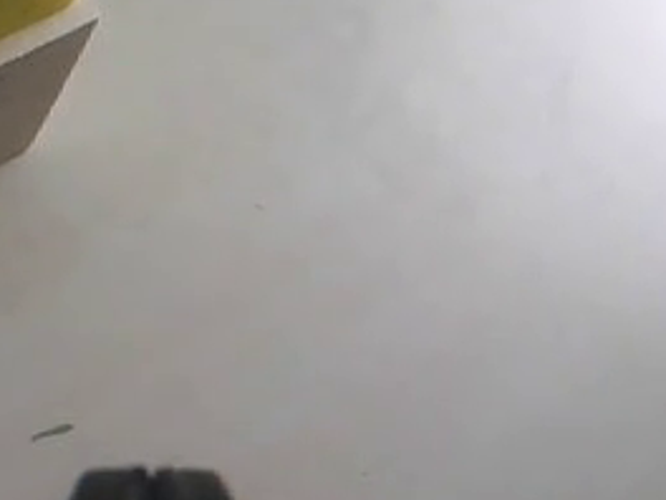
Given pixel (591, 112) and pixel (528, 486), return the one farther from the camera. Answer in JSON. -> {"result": "pixel (591, 112)"}
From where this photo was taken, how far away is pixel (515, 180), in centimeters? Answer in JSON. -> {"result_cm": 50.0}
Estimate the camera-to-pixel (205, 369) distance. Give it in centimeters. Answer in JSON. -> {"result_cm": 40.3}
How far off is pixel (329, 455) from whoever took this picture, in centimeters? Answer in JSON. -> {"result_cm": 41.1}
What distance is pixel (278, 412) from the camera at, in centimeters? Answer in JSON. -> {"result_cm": 40.9}
